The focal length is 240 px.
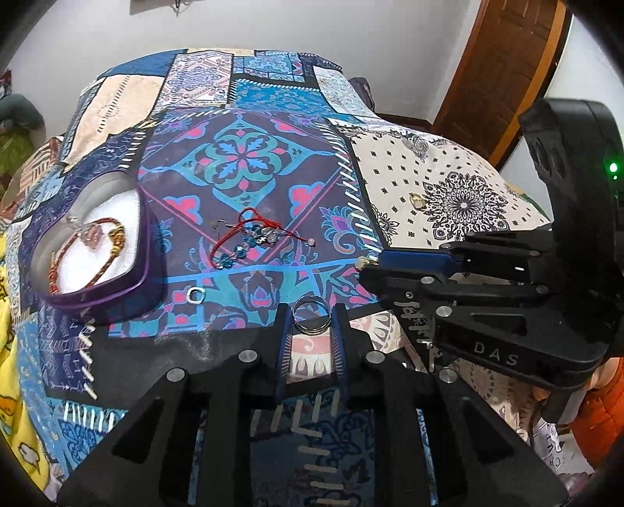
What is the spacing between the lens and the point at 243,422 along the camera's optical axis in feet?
0.17

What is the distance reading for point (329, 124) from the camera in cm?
24.7

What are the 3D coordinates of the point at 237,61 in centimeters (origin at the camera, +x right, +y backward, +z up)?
(-19.8, -45.7, 49.4)

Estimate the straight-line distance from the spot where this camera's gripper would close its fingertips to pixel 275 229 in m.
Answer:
0.06

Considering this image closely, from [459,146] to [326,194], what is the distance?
243mm

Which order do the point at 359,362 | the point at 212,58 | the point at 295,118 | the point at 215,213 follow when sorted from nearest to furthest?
the point at 359,362, the point at 215,213, the point at 295,118, the point at 212,58

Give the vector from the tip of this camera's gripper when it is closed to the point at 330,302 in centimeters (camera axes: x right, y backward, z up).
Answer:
(1.0, -0.6, 0.5)

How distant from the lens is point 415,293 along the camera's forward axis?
0.368 ft

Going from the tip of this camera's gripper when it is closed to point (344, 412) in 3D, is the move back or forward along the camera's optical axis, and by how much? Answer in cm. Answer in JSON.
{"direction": "back", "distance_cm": 3.4}

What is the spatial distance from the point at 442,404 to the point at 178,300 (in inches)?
4.99

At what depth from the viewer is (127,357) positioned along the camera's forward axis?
0.09 m

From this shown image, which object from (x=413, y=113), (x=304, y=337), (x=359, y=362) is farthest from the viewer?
(x=413, y=113)

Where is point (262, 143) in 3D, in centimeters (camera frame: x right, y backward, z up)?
(-4.3, -18.7, 9.2)

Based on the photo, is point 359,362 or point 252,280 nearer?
point 359,362

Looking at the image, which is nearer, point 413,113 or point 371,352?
point 371,352

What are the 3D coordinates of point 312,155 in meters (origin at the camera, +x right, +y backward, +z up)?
(-0.001, -0.194, 0.082)

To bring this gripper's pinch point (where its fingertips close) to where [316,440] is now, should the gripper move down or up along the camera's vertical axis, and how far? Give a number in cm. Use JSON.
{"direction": "down", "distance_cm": 5.0}

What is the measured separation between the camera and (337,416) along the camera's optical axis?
0.307 ft

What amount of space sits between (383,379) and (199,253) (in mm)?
119

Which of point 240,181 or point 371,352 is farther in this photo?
point 240,181

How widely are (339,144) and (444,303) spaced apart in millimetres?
174

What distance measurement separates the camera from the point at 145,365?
86mm

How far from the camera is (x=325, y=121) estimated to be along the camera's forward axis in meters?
0.25

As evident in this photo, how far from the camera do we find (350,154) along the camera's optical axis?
0.693ft

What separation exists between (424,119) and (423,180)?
6.987 feet

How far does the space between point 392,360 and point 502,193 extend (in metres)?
0.25

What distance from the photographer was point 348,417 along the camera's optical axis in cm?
9.4
